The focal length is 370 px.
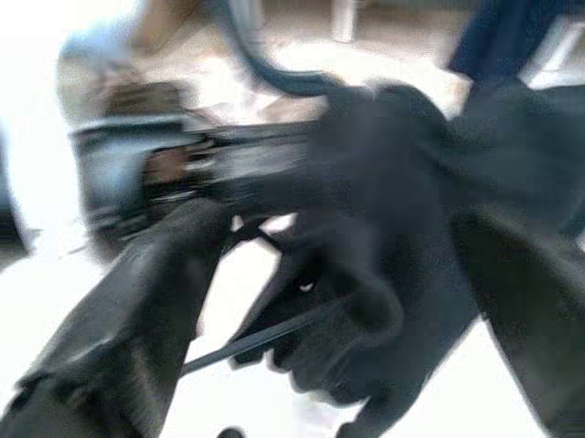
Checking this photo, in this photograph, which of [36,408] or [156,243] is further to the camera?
[156,243]

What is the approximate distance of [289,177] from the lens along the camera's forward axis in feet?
0.32

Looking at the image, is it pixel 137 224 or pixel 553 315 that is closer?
pixel 553 315

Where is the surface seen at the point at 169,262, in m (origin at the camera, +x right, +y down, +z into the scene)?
(-0.022, 0.009, 0.066)

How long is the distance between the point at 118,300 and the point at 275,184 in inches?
2.08

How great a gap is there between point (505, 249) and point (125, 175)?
0.10 m

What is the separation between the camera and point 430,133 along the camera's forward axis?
0.11 m

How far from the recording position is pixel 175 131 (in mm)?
105

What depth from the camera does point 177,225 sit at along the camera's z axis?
7.4cm

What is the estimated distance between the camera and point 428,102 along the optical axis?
11.0 cm

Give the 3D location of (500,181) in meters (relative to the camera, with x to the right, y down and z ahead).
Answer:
(0.062, -0.010, 0.109)

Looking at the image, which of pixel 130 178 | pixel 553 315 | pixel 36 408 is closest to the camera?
pixel 36 408

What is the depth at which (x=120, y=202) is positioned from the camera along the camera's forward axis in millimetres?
103

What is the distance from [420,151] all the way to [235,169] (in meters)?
0.05

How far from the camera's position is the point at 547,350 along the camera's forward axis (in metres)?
0.07

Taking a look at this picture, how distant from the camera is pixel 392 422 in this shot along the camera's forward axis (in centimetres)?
17.4

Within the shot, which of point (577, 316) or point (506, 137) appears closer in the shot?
point (577, 316)

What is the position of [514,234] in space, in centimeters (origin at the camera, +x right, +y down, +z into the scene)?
(4.6, 0.5, 7.6)

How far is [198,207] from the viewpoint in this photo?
0.09m

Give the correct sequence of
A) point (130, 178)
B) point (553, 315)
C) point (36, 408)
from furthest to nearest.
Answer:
point (130, 178), point (553, 315), point (36, 408)

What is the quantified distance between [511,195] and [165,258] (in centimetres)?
10.0
